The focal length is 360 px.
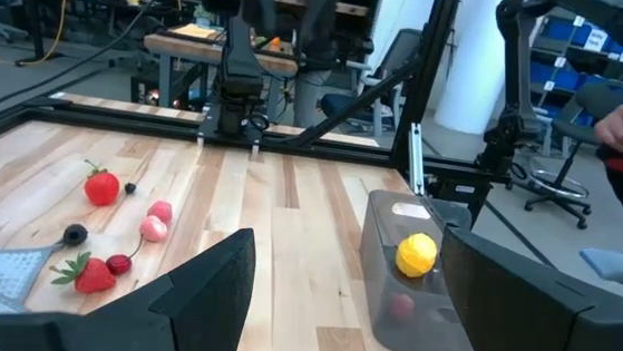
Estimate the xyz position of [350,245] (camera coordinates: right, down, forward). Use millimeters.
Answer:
(54, 97, 498)

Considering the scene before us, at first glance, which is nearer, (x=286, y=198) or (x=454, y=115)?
(x=286, y=198)

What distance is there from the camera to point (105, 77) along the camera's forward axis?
138.65 inches

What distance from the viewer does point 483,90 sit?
440.4cm

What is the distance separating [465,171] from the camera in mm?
827

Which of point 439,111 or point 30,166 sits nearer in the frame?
point 30,166

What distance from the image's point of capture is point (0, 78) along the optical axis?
3012 mm

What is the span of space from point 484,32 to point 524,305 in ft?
15.903

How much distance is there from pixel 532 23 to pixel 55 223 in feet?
2.919

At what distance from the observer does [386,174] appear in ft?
2.500

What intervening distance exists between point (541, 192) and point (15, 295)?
392.1cm

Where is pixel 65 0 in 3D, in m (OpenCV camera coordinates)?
(-2.300, -1.633, 3.356)

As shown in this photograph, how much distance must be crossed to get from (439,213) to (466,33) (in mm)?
4549

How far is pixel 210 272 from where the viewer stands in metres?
0.075

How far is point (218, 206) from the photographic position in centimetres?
52.5

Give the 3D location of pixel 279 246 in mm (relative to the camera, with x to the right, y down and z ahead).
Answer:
(-42, 92, 467)

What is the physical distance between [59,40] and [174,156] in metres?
4.226

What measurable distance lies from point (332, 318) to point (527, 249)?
8.586ft

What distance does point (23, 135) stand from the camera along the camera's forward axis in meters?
0.601

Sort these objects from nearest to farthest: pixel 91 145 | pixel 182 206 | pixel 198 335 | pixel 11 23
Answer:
pixel 198 335, pixel 182 206, pixel 91 145, pixel 11 23

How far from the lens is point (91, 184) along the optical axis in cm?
46.3

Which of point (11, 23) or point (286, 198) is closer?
point (286, 198)

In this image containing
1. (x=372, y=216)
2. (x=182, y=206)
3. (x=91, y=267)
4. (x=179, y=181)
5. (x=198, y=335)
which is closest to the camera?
(x=198, y=335)
